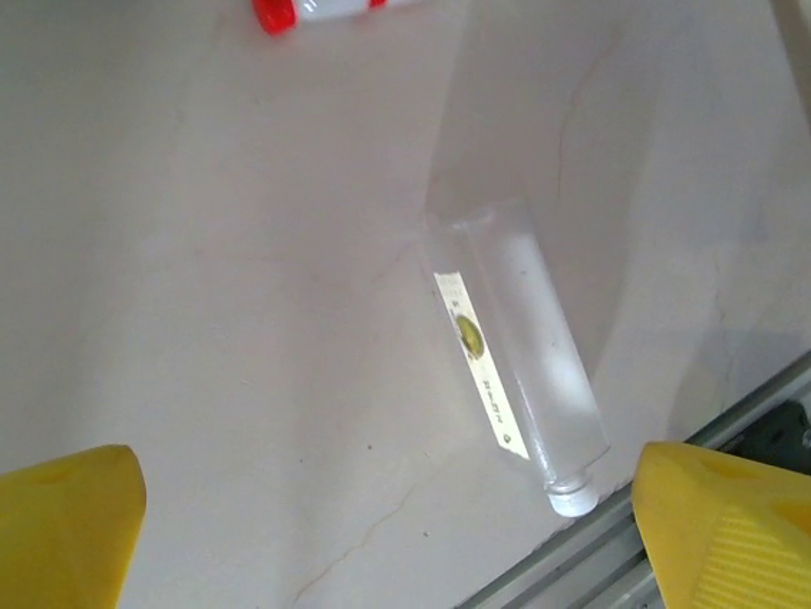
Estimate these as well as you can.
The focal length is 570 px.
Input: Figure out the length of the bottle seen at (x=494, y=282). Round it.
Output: 20 cm.
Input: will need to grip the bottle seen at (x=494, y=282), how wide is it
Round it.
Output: 7 cm.
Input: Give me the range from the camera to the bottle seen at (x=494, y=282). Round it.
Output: 34 cm.
